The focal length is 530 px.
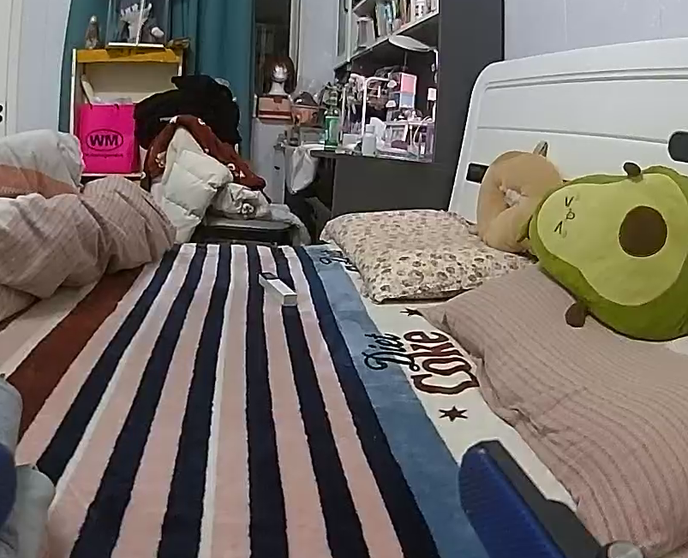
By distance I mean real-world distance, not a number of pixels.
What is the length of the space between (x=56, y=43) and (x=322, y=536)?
3287mm

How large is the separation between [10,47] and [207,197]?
1.938 m

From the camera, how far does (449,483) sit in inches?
20.08

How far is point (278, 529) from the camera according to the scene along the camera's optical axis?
16.25 inches

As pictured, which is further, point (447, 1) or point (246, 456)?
point (447, 1)

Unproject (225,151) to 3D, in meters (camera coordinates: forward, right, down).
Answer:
(2.203, -0.503, -0.562)

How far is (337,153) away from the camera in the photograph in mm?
1717

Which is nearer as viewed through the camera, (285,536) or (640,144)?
(285,536)

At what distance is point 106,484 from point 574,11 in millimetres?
1563

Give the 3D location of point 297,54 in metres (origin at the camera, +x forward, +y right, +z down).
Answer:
(3.061, -0.243, -1.400)

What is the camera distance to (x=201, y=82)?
2.181m

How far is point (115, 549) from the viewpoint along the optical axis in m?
0.346

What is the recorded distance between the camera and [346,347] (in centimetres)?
85.4

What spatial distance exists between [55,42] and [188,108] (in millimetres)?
1367

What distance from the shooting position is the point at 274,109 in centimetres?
308.5

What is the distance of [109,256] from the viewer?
3.260ft

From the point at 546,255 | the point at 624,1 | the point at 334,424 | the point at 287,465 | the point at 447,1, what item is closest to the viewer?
the point at 287,465

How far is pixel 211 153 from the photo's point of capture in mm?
2158

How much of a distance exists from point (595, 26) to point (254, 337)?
1200mm

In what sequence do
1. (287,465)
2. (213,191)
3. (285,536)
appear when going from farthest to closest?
(213,191)
(287,465)
(285,536)

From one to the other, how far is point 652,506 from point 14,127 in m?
3.483

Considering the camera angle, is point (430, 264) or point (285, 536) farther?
point (430, 264)

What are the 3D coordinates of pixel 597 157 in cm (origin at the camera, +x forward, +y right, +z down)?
(106.0, 57.9, -26.8)
